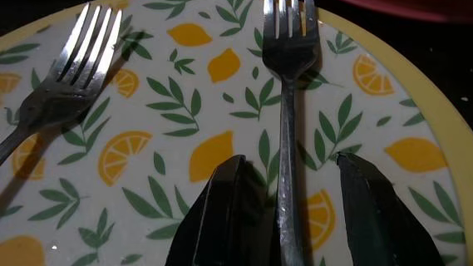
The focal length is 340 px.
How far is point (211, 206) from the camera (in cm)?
8.1
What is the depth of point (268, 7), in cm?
14.7
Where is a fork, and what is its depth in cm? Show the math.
Pixel: (72, 83)
Endpoints: (45, 77), (90, 106)
Apparent span = √((90 − 45)² + (106 − 77)²) = 54 px
Actual span ≈ 2.1 cm
Distance = focal length × actual span / apparent span = 340 × 2.1 / 54 = 13.2 cm
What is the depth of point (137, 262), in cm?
10.1
